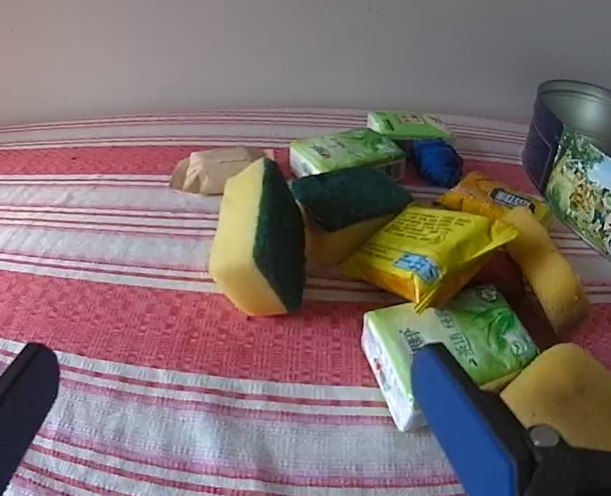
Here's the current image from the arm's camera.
Distance to the spot at (393, 123) exceeds distance to the spot at (215, 399) by how much? 16.5 cm
So how far away from us is the spot at (245, 177) in this picture? 21.2 cm
How far away from the viewer does the spot at (85, 84) sit? 39.8 cm
